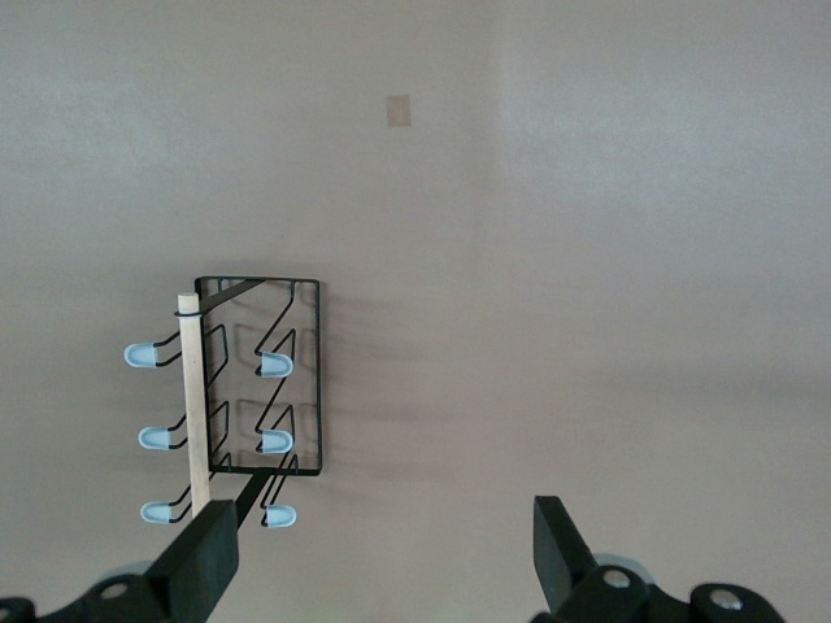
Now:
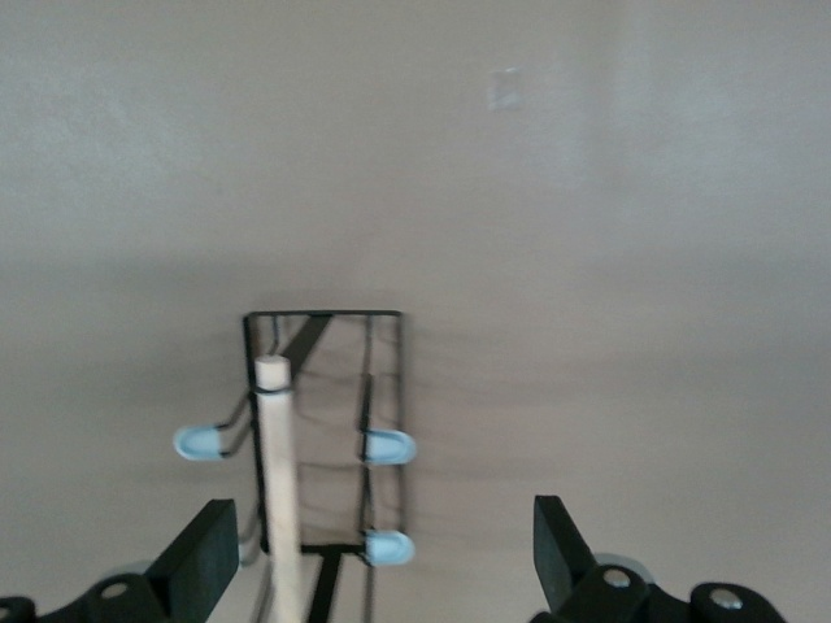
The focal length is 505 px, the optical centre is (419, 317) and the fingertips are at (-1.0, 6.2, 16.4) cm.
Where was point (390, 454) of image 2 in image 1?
[278, 370]
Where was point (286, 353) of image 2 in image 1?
[212, 298]
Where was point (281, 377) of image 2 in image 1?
[194, 304]
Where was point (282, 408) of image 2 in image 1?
[194, 328]
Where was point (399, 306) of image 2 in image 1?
[317, 276]
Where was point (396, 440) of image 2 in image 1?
[283, 361]
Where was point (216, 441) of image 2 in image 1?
[153, 355]
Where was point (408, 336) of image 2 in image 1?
[324, 300]
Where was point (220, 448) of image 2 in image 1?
[156, 360]
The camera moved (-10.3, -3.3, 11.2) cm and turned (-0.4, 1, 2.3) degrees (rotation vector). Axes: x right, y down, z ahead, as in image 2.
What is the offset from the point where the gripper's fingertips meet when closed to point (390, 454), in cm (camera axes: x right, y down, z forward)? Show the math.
Same point in image 1: (278, 370)
Lens distortion: small
Without the rotation = (278, 370) rotated by (0.4, -1, -2.3) degrees = (271, 373)
Parallax in x = 271 - 390 = -119 px
Pixels from centre = 271 - 419 = -148 px
Depth = (focal length · move right - pixels from centre · move ahead) / parallax = (505 · (-10.3) - (-148) · 11.2) / (-119) = (-5201.5 - (-1657.6)) / (-119) = -3543.9 / (-119) = 29.8 cm
Right of the camera = (x - centre x) · depth / focal length = (390 - 419) · 29.8 / 505 = -1.7 cm
Down from the camera = (y - centre y) · depth / focal length = (454 - 317) · 29.8 / 505 = 8.1 cm
Offset = (right, down, depth) - fingertips = (-1.7, 8.1, 29.8) - (-1.0, 6.2, 16.4) = (-0.7, 1.9, 13.4) cm
Between the fingers? no
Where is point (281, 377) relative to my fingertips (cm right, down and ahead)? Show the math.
Same point in image 1: (194, 304)
Lens distortion: small
Without the rotation = (194, 304) rotated by (0.4, -1, -2.3) degrees = (183, 310)
Parallax in x = 183 - 281 = -98 px
Pixels from centre = 183 - 419 = -236 px
Depth = (focal length · move right - pixels from centre · move ahead) / parallax = (505 · (-10.3) - (-236) · 11.2) / (-98) = (-5201.5 - (-2643.2)) / (-98) = -2558.3 / (-98) = 26.1 cm
Right of the camera = (x - centre x) · depth / focal length = (281 - 419) · 26.1 / 505 = -7.1 cm
Down from the camera = (y - centre y) · depth / focal length = (377 - 317) · 26.1 / 505 = 3.1 cm
Offset = (right, down, depth) - fingertips = (-7.1, 3.1, 26.1) - (-1.0, 6.2, 16.4) = (-6.1, -3.1, 9.7) cm
Between the fingers? no
